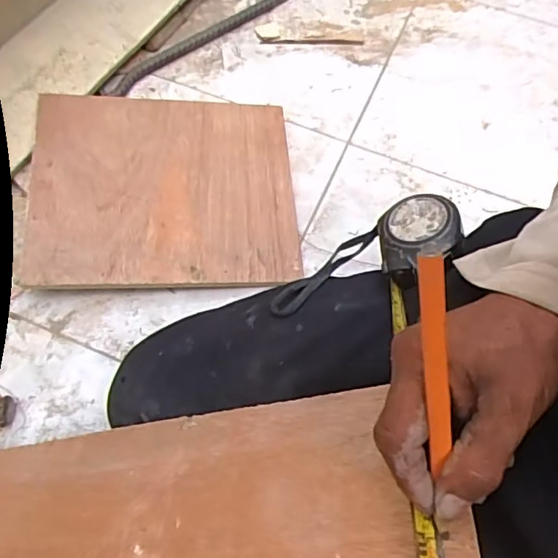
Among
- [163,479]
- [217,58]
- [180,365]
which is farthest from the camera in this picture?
[217,58]

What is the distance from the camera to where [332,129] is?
762mm

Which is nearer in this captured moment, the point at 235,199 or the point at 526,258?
the point at 526,258

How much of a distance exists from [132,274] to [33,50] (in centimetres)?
33.5

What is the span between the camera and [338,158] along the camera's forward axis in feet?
2.404

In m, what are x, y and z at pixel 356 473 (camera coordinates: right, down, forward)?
(0.047, 0.119, 0.336)

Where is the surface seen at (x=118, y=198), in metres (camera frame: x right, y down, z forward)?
(-0.183, -0.092, 0.631)

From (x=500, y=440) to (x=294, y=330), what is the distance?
0.167 metres

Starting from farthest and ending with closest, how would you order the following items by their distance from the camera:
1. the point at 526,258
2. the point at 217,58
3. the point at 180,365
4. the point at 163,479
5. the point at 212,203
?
the point at 217,58 → the point at 212,203 → the point at 180,365 → the point at 163,479 → the point at 526,258

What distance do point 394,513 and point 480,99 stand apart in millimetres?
673

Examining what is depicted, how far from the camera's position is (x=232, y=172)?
2.224 feet

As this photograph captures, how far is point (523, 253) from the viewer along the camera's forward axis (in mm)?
311

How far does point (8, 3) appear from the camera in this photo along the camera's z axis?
2.134ft

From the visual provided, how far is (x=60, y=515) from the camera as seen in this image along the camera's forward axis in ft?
1.363

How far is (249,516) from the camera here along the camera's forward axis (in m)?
0.353

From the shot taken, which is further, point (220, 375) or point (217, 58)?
point (217, 58)

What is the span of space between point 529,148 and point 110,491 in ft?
2.241

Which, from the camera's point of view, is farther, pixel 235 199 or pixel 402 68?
pixel 402 68

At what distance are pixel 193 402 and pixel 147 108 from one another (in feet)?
1.398

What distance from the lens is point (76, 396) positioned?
557mm

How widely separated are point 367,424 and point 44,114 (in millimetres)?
538

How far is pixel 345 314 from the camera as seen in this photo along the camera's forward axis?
38.6 centimetres

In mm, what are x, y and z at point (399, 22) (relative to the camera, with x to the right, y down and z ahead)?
(192, -411, 882)
